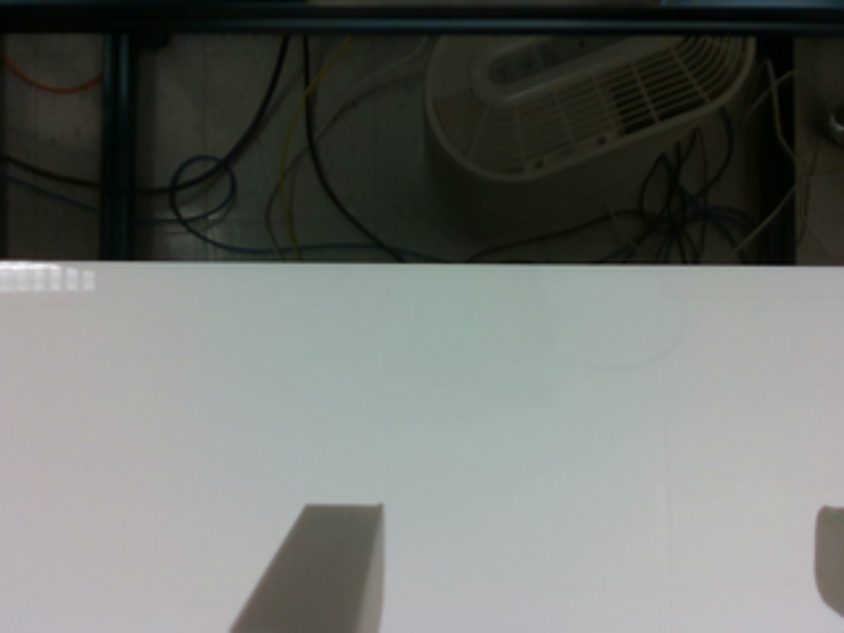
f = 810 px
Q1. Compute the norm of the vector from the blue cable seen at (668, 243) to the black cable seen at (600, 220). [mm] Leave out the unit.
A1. 125

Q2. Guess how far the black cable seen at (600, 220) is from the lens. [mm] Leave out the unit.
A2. 1406

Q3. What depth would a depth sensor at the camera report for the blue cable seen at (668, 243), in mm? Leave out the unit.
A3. 1407

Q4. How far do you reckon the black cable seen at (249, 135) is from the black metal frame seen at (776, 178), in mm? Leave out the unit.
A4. 919

